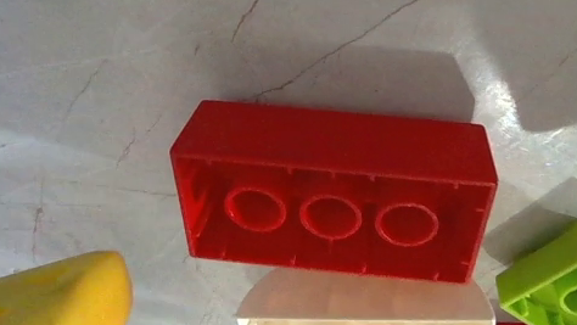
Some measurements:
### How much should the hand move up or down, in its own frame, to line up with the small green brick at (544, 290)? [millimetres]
30mm down

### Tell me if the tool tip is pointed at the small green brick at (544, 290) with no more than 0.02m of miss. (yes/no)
no

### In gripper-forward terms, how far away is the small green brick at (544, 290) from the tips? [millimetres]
around 23mm

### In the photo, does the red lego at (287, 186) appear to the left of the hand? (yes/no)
yes

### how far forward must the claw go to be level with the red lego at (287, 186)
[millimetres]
around 14mm

